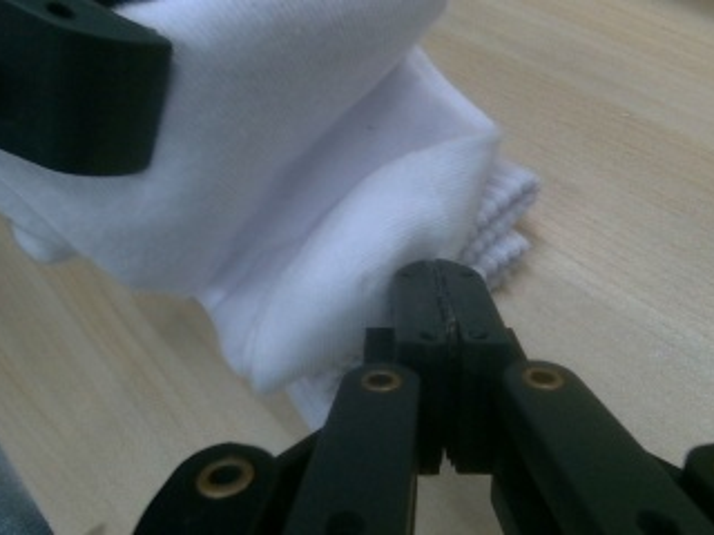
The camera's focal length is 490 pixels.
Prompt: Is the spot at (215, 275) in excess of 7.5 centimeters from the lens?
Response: yep

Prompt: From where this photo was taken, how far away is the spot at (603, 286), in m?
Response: 0.116 meters

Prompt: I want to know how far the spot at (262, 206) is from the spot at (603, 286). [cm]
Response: 8.4 centimeters

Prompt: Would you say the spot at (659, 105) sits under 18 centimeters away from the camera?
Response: yep

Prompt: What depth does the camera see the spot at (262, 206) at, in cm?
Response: 9.0 centimeters

